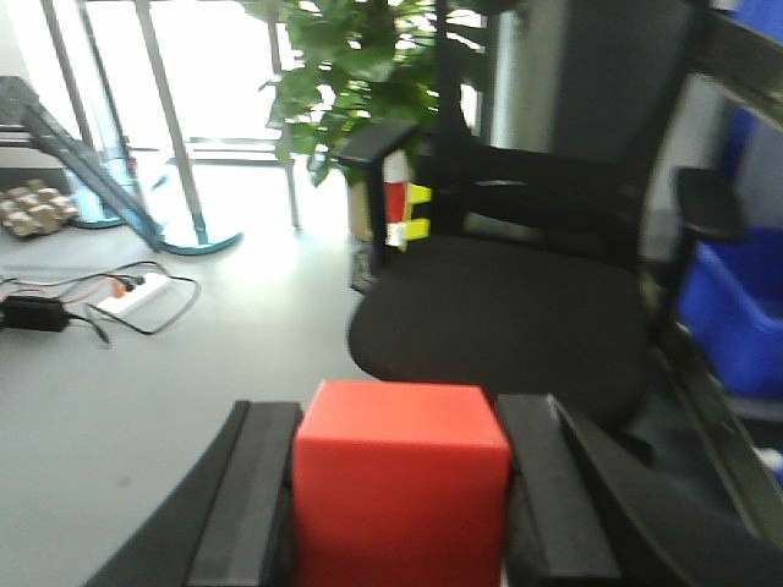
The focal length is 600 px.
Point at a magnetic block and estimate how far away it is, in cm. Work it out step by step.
Location: (400, 464)
Edge pixels: (294, 484), (505, 484)
Apparent size = 505 − 294 = 211 px
Real size ≈ 3.1 cm
Distance = focal length × real size ÷ apparent size = 600 × 3.1 ÷ 211 = 8.8 cm
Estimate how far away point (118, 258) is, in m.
2.065
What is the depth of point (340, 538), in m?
0.091
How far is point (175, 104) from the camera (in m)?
1.884
